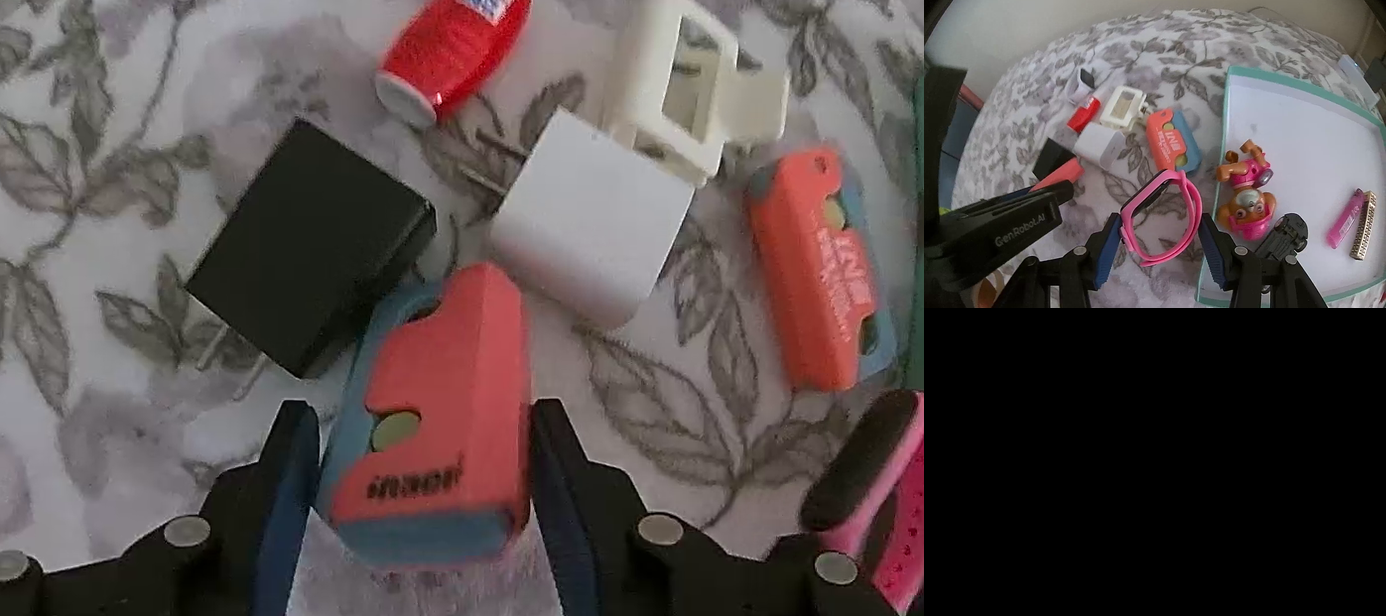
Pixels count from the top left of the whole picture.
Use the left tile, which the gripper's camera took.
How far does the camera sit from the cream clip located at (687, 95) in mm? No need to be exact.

around 156 millimetres

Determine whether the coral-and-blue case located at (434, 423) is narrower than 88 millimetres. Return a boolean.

true

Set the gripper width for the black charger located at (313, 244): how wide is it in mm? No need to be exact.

around 42 millimetres

